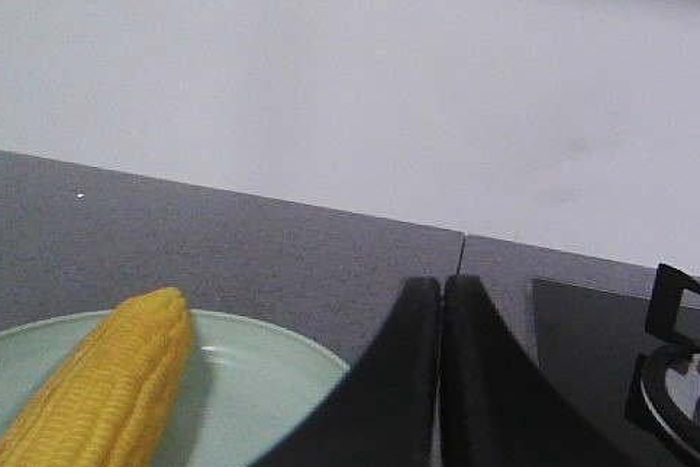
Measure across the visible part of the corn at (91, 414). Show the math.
Real size ~ 5.1 cm
Endpoints: (48, 379), (148, 460)
Apparent size = sqrt((148 - 48)**2 + (460 - 379)**2) = 129 px
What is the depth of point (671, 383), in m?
0.428
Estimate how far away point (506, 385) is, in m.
0.081
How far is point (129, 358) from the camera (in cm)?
29.6
